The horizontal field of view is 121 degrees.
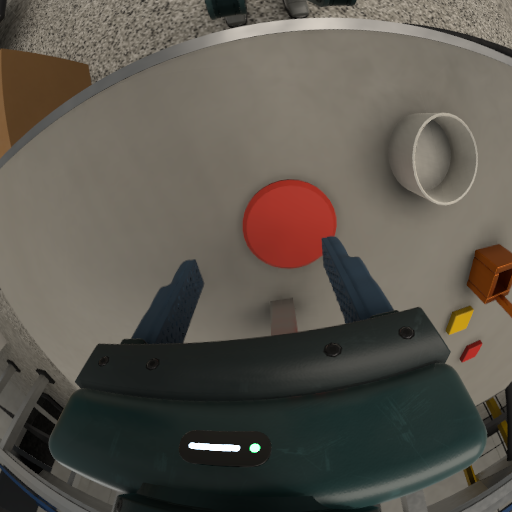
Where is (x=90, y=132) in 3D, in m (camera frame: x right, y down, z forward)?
(-0.157, -0.117, 0.172)

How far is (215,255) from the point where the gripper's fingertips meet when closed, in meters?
0.09

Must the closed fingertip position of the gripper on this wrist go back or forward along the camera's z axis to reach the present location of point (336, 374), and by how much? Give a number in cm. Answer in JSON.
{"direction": "back", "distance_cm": 10.4}

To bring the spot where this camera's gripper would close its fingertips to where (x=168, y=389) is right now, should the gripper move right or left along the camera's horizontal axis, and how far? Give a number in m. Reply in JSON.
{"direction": "left", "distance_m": 0.025}

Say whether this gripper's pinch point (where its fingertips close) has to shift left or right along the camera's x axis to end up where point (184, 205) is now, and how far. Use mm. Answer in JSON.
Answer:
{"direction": "left", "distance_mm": 66}

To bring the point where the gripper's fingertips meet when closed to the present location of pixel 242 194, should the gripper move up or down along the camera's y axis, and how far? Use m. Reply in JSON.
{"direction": "up", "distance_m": 0.056}

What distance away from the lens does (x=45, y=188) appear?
196mm

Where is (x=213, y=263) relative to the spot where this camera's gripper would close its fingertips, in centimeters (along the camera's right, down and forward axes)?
(-4.4, 0.3, 8.1)

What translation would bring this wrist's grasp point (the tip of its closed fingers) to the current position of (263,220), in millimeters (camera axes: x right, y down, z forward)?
(4, -34, 50)

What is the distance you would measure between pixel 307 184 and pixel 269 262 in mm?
78

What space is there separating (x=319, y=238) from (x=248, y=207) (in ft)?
0.22

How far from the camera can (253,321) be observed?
268 mm

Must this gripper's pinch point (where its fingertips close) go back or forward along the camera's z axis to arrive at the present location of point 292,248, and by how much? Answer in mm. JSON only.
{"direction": "forward", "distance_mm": 62}

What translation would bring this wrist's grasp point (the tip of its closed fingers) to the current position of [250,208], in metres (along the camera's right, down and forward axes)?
(-0.007, -0.043, 0.047)

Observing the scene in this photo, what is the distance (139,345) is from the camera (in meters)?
0.07

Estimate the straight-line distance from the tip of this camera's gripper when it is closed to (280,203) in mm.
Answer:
66

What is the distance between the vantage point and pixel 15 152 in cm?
17.1

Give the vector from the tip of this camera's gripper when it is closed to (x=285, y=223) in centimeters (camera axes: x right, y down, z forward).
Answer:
(2.3, -3.1, 5.1)

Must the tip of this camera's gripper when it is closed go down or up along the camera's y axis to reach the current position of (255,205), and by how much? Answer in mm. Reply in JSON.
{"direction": "up", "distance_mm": 46}

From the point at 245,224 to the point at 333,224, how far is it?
7.6 cm
